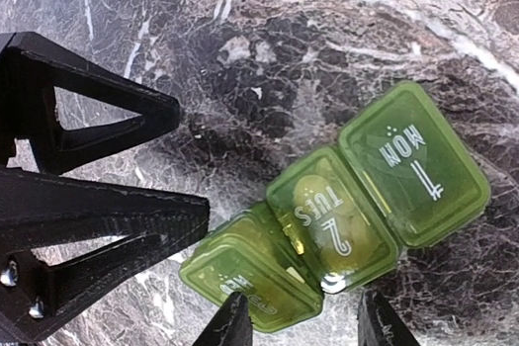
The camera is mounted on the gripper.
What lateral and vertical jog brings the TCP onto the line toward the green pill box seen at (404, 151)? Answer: 2.6 cm right; 4.5 cm up
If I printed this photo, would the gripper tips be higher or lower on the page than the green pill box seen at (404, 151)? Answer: lower
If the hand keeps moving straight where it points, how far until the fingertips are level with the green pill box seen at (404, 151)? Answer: 1.5 cm
